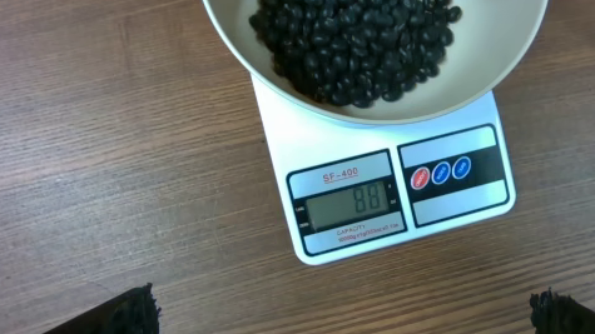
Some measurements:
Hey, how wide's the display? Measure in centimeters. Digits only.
2.0
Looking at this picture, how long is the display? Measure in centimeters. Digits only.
5.1
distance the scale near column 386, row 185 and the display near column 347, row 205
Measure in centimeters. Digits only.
2.8
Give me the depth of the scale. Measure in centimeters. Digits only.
26.3
